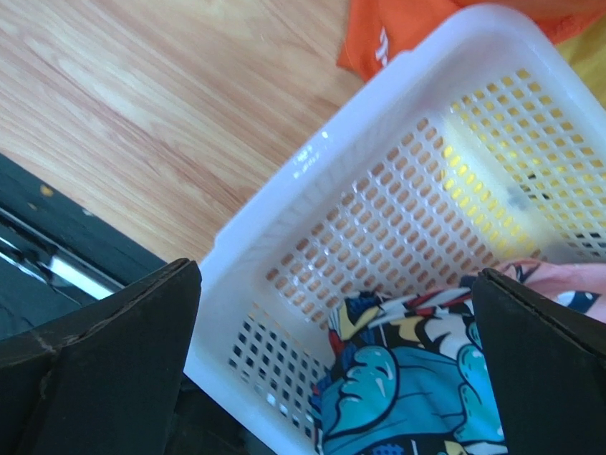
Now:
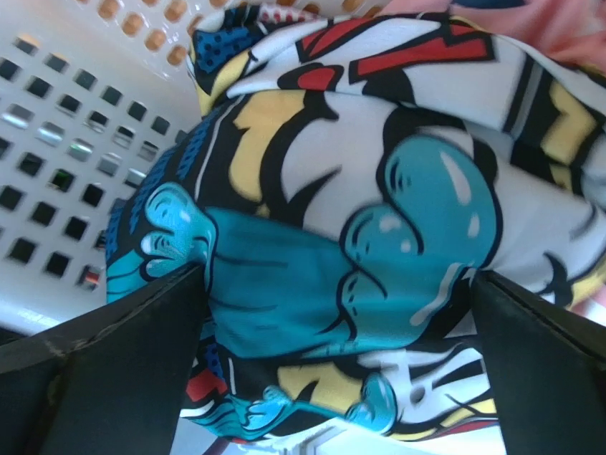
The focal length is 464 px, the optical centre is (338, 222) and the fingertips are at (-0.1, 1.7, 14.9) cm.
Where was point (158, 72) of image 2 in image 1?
[308, 324]
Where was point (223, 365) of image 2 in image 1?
[406, 447]
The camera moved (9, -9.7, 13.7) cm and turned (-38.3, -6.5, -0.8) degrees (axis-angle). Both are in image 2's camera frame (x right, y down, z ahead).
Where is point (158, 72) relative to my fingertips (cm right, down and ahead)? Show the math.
In image 1: (308, 324)
Lens distortion: small
Without the rotation = (308, 324) rotated by (38.3, 6.5, 0.8) degrees = (363, -4)
Shift in x = 363 - 158 = 205 px
Pixels from centre = 363 - 338 = 25 px
Depth = (focal length · move right - pixels from centre · move ahead) / shift = (464 · 9 - 25 · 13.7) / 205 = (4176 - 342.5) / 205 = 3833.5 / 205 = 18.7 cm
Right of the camera = (x - centre x) · depth / focal length = (158 - 338) · 18.7 / 464 = -7.3 cm
Down from the camera = (y - centre y) · depth / focal length = (72 - 222) · 18.7 / 464 = -6.0 cm
From the fingertips = (right, down, depth) - fingertips = (-7.3, -6.0, 18.7) - (-0.1, 1.7, 14.9) = (-7.2, -7.7, 3.8) cm
Between the fingers? no
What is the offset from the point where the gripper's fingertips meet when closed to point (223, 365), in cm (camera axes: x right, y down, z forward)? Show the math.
In image 1: (406, 447)
Lens distortion: small
Without the rotation = (406, 447) rotated by (38.3, 6.5, 0.8) degrees = (454, 122)
Shift in y = 122 - 365 = -243 px
Pixels from centre = 122 - 222 = -100 px
Depth = (focal length · move down - pixels from centre · move ahead) / shift = (464 · (-9.7) - (-100) · 13.7) / (-243) = (-4500.8 - (-1370)) / (-243) = -3130.8 / (-243) = 12.9 cm
Right of the camera = (x - centre x) · depth / focal length = (223 - 338) · 12.9 / 464 = -3.2 cm
Down from the camera = (y - centre y) · depth / focal length = (365 - 222) · 12.9 / 464 = 4.0 cm
From the fingertips = (right, down, depth) - fingertips = (-3.2, 4.0, 12.9) - (-0.1, 1.7, 14.9) = (-3.1, 2.3, -2.0) cm
Between the fingers? maybe
